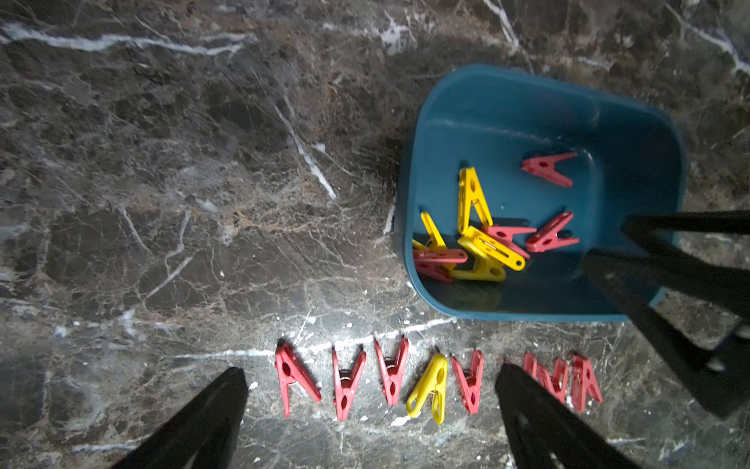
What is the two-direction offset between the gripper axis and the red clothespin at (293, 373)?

left by 6.3 cm, down by 11.2 cm

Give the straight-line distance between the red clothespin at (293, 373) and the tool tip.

15.2 cm

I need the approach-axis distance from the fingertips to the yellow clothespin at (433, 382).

9.3 cm

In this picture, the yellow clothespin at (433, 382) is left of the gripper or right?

right

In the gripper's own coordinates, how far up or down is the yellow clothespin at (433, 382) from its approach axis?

down by 13.9 cm

